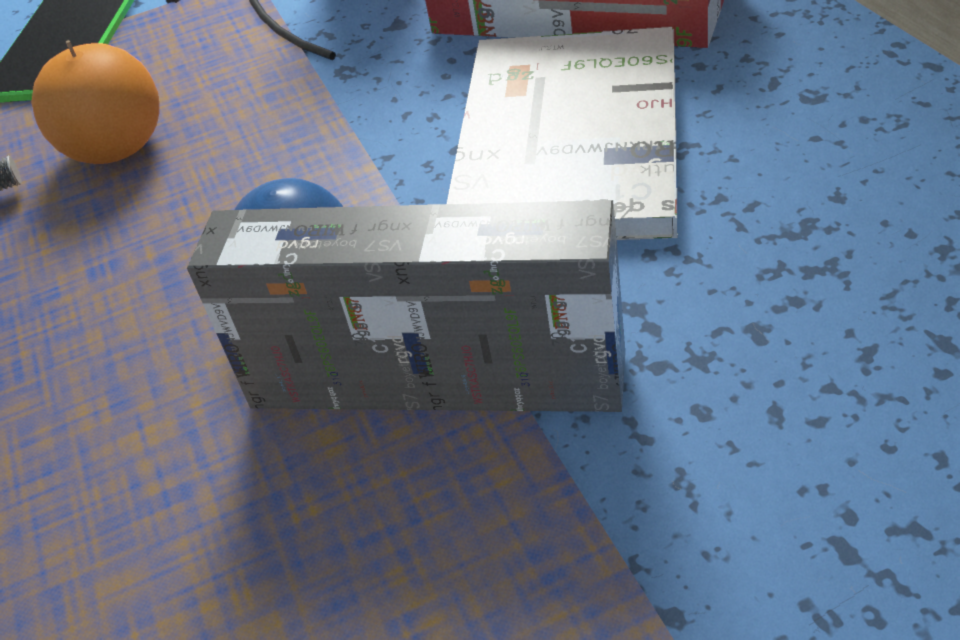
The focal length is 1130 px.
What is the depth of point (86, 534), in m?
0.52
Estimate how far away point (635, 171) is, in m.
0.62
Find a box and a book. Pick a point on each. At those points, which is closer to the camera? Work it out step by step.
Box: pixel (418, 305), depth ≈ 48.6 cm
Book: pixel (574, 126), depth ≈ 65.7 cm
Depths: 48.6 < 65.7
Answer: box
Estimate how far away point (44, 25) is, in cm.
85.2
